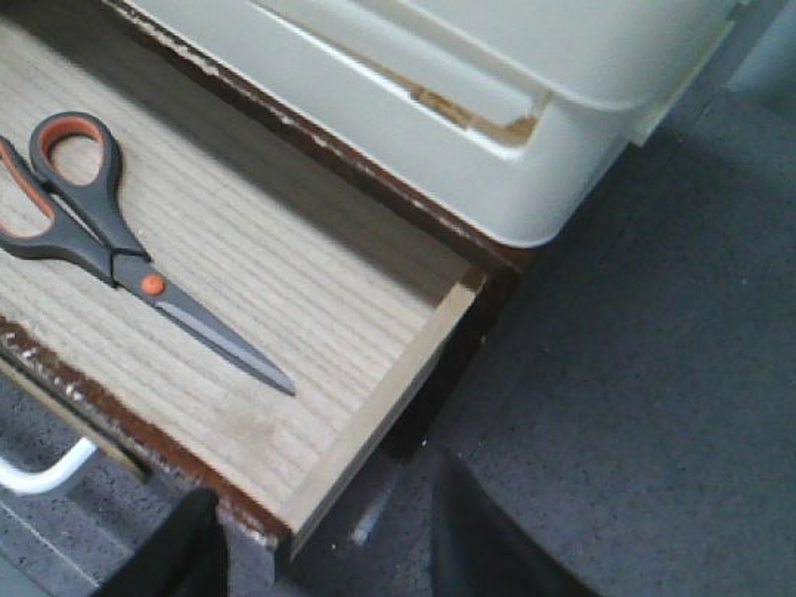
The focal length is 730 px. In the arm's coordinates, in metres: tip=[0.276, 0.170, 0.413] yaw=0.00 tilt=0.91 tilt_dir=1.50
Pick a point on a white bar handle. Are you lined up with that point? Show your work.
White bar handle: at (19, 480)
Where the gripper would land if it went straight down: below the image
Offset right in the image ≈ -0.096 m
Offset up in the image ≈ 0.057 m
Image right, in the arm's axes = (cos(yaw), sin(yaw)) = (cos(0.00), sin(0.00)) = (1.000, 0.000)
Image up, in the arm's axes = (-sin(yaw), cos(yaw)) = (0.000, 1.000)
Move = offset right * image right + offset up * image up = -0.096 * (1.000, 0.000) + 0.057 * (0.000, 1.000) = (-0.096, 0.057) m
Goal = tip + move = (0.276, 0.170) + (-0.096, 0.057) = (0.180, 0.227) m
Length of the move = sqrt((-0.096)^2 + 0.057^2) = 0.112 m
Lined up (within 0.02 m)? 0.112 >= 0.02, so no
